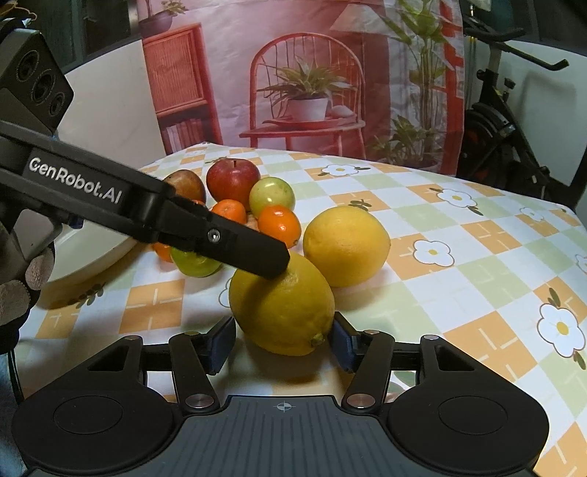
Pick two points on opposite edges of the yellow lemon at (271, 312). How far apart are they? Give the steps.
Physical span ≈ 4.9 cm
Edge pixels: (238, 323), (332, 292)
Span in the image = √((332 - 238)² + (323 - 292)²) = 99 px
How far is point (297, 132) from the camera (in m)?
0.955
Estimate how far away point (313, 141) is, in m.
0.983
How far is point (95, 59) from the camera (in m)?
0.837
